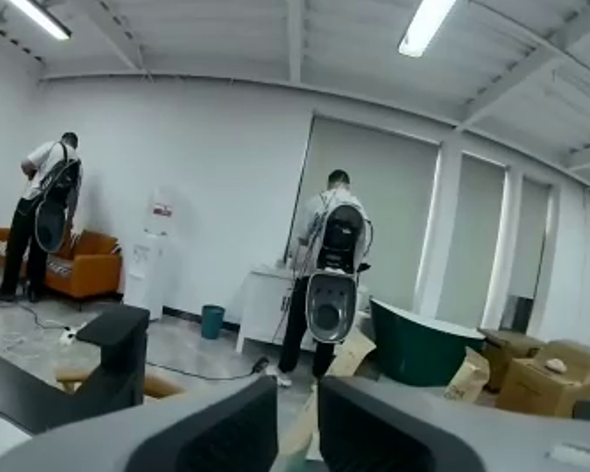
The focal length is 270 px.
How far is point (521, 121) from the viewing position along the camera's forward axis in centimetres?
243.1

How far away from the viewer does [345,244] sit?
1.748 meters

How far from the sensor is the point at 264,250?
9.333 ft

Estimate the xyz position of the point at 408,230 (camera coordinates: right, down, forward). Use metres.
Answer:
(1.341, -0.070, 3.004)

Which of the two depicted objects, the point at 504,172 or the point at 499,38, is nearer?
the point at 499,38

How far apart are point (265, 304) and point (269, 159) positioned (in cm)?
158.8

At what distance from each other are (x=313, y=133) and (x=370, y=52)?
3.586ft

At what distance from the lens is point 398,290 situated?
2.973 m

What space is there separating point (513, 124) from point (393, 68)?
5.459ft

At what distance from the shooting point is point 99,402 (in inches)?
7.01

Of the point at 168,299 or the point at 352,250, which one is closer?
the point at 352,250

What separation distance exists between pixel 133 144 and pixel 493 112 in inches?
166.90

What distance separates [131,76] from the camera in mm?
2927

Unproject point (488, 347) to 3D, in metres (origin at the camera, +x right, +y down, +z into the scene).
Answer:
(1.951, 1.106, 2.207)

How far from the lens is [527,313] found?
2.952 meters

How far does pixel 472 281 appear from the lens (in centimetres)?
285.4
